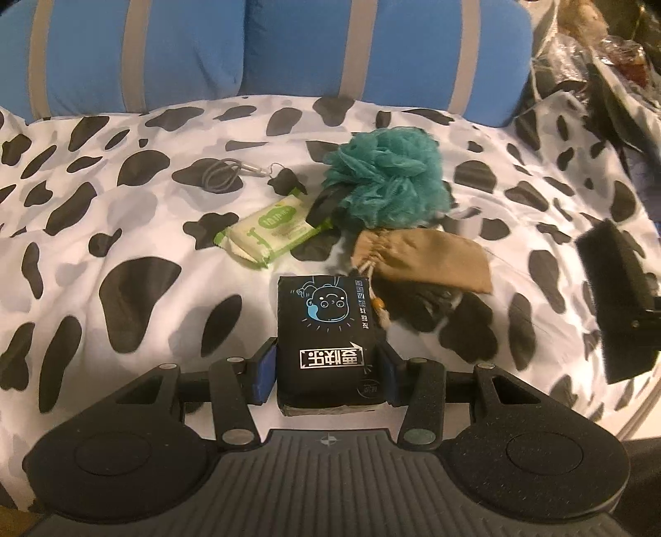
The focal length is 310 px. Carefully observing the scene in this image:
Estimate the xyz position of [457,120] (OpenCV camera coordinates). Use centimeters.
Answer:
(25.2, -29.9, 50.3)

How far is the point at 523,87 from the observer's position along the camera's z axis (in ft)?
1.588

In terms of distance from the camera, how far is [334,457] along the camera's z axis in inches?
2.16

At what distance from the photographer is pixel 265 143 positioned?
38.6cm

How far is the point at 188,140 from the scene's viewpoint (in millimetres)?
349

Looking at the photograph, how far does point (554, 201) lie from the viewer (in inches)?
16.55

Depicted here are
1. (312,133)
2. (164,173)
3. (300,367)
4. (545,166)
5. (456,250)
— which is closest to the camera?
(300,367)

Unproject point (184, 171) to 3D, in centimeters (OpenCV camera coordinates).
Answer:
(-16.8, -12.1, 31.6)

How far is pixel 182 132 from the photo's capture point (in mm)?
361

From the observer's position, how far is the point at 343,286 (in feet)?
0.504

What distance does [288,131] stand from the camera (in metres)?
0.421

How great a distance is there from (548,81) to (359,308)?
72.9cm

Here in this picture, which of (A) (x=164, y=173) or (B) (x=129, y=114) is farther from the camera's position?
(B) (x=129, y=114)

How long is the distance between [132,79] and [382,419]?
1.966 ft

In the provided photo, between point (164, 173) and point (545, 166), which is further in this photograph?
point (545, 166)

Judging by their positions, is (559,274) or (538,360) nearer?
(538,360)

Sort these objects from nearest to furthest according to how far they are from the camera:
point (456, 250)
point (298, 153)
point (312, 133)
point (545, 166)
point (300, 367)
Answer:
1. point (300, 367)
2. point (456, 250)
3. point (298, 153)
4. point (312, 133)
5. point (545, 166)

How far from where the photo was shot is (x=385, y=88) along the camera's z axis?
481 mm

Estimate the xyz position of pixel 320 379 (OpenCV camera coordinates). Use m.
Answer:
(-0.003, 0.044, 0.125)

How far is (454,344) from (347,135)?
0.332 m

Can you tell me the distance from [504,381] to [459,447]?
3.9 centimetres

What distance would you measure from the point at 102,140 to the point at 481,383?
58.8 centimetres

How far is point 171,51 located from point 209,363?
19.41 inches
